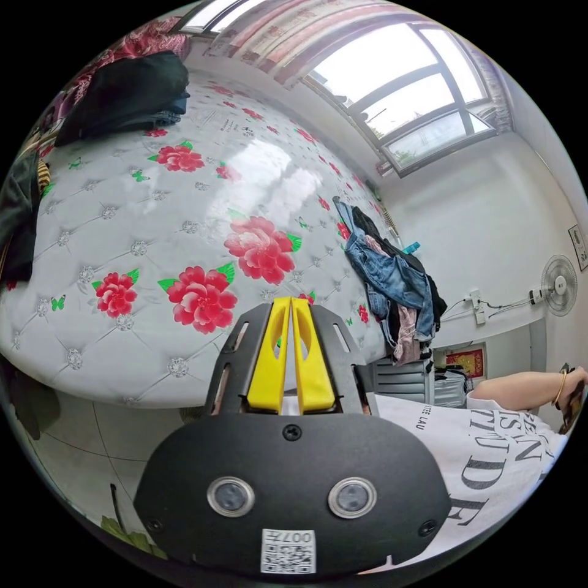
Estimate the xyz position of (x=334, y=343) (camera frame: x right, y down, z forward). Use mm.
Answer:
(20, 23, 86)

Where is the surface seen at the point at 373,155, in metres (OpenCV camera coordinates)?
(0.797, -1.465, 1.293)

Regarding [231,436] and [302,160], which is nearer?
[231,436]

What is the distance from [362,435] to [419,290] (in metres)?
0.92

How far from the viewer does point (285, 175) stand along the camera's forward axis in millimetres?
558

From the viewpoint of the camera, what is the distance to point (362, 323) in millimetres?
593

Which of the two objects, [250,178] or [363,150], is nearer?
[250,178]

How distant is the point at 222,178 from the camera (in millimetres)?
362

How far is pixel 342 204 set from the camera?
2.645ft

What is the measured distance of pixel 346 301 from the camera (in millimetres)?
559

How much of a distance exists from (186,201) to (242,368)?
1.243 feet

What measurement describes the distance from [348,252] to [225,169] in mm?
519

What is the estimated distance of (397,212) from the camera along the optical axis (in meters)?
1.57

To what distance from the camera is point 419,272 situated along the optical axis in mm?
751

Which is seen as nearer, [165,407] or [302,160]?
[165,407]

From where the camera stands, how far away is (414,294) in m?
0.75

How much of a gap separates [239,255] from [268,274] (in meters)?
0.08

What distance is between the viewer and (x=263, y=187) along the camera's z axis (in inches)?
17.84

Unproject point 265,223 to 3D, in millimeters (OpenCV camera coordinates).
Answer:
(-77, -192, 415)

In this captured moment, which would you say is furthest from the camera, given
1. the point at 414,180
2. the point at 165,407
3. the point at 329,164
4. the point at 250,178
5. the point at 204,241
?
the point at 414,180

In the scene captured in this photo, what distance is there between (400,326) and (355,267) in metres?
0.38

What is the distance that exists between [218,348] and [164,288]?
13.3 cm

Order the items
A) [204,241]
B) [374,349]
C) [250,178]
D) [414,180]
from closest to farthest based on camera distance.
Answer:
[204,241] < [250,178] < [374,349] < [414,180]
